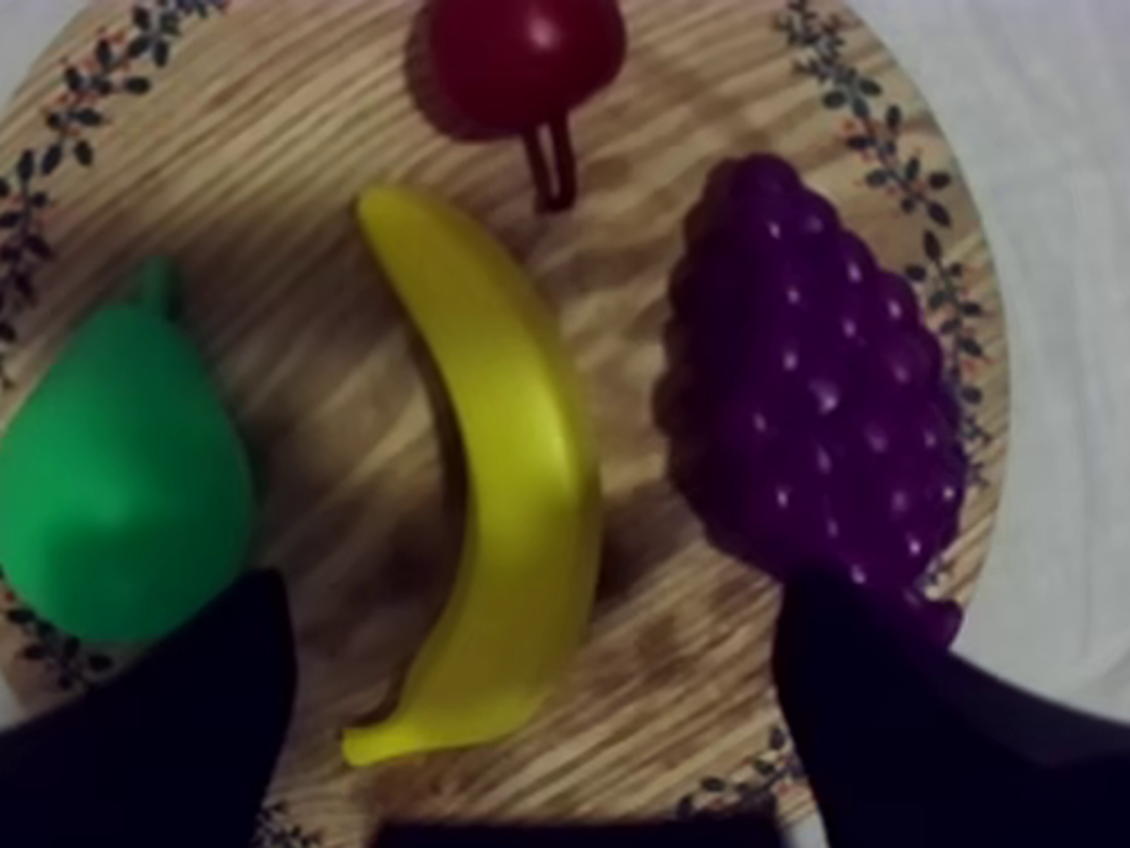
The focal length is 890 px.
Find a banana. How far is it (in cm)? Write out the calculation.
Pixel: (500, 643)
Endpoints: (468, 745), (483, 230)
Span in the image = sqrt((483 - 468)**2 + (745 - 230)**2) = 515 px
Physical span ~ 13.6 cm
Depth = focal length * physical span / span in the image = 890 * 13.6 / 515 = 23.5 cm
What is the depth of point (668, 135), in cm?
24.2
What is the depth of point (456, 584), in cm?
22.5
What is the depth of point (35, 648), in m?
0.23
